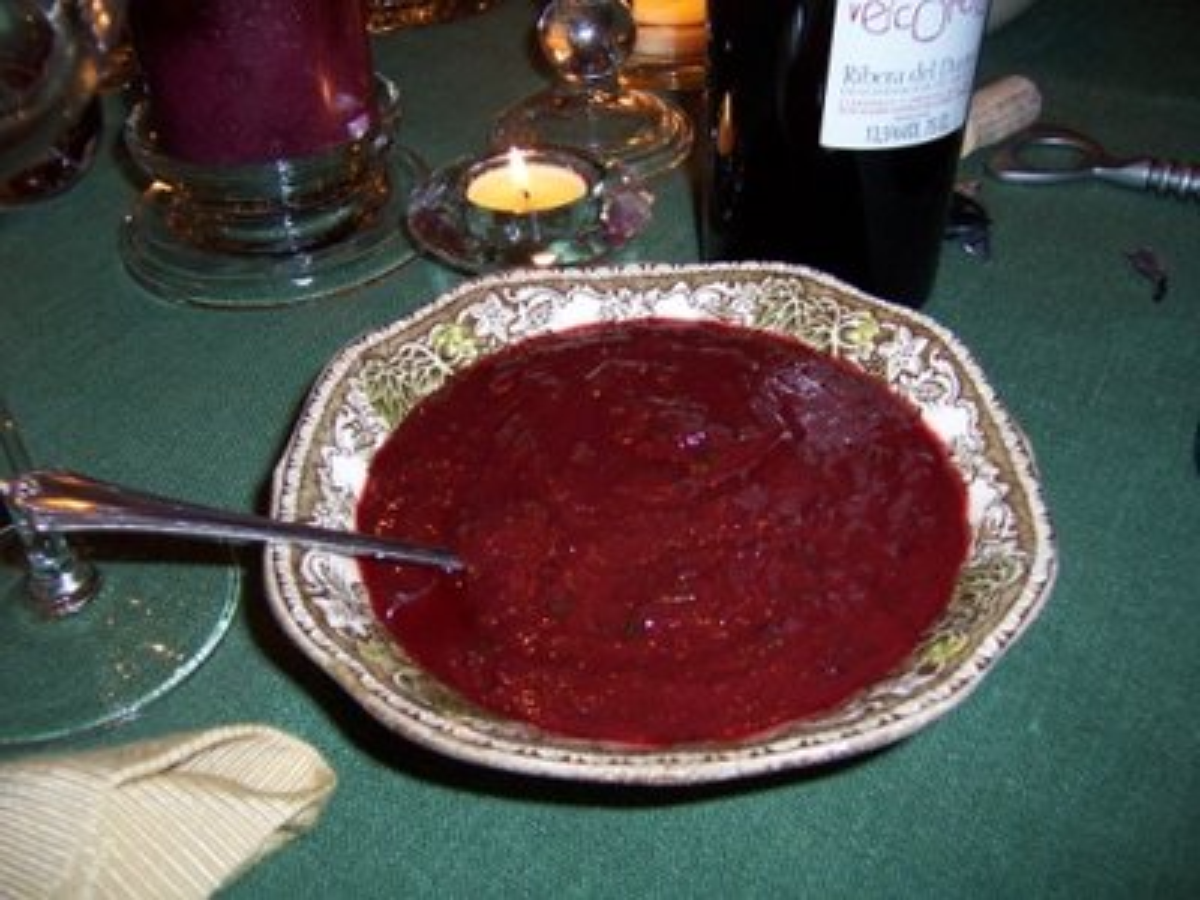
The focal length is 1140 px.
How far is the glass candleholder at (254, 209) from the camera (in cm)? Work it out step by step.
Edge pixels: (131, 164), (424, 166)
Actual size: about 10.6 cm
Size in the image = sqrt((424 - 131)^2 + (166 - 164)^2) = 293 px
Distance from the camera = focal length * actual size / size in the image = 1140 * 10.6 / 293 = 41.2 cm
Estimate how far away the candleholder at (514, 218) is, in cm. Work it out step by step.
Edge pixels: (406, 219), (653, 198)
Actual size: about 8.5 cm
Size in the image = sqrt((653 - 406)^2 + (219 - 198)^2) = 248 px
Distance from the camera = focal length * actual size / size in the image = 1140 * 8.5 / 248 = 39.1 cm
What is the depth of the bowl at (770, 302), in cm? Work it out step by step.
Edge pixels: (263, 549), (1055, 549)
Actual size: about 17.8 cm
Size in the image = 1055 - 263 = 792 px
Distance from the camera = focal length * actual size / size in the image = 1140 * 17.8 / 792 = 25.6 cm
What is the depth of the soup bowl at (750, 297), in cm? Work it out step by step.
Edge pixels: (260, 553), (1056, 553)
Actual size: about 17.9 cm
Size in the image = 1056 - 260 = 796 px
Distance from the camera = focal length * actual size / size in the image = 1140 * 17.9 / 796 = 25.6 cm
